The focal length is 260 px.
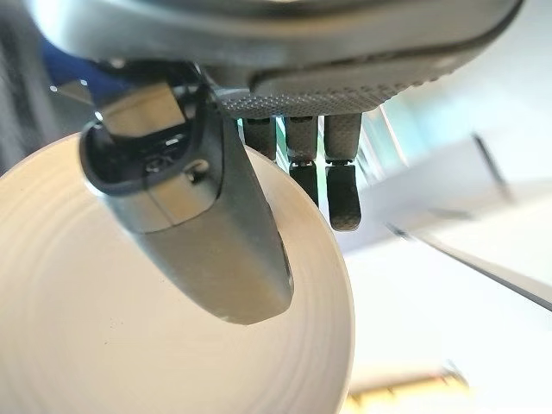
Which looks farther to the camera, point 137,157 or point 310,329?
point 310,329

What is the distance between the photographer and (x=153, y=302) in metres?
0.139

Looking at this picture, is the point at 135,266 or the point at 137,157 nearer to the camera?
the point at 137,157

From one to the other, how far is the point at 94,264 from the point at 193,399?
0.085m

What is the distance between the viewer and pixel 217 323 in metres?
0.136

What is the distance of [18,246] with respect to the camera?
11.9 centimetres

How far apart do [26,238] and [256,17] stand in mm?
144

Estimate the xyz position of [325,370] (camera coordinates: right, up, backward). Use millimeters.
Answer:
(22, -68, -114)

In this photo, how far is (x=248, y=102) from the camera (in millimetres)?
73

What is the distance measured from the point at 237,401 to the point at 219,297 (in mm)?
85

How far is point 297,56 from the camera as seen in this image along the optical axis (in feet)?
0.153

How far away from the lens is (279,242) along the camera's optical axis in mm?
85

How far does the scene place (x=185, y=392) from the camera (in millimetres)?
130

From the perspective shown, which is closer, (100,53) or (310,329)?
(100,53)

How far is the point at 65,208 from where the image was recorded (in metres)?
0.121

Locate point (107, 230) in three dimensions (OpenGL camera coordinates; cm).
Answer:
(-8.5, -0.8, -13.1)

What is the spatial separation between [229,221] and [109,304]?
0.118m

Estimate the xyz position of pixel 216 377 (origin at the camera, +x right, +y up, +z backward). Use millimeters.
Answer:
(-30, -81, -131)

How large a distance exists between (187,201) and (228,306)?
1.63 inches

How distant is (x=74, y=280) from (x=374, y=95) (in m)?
0.159

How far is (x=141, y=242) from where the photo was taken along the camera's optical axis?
2.37 inches
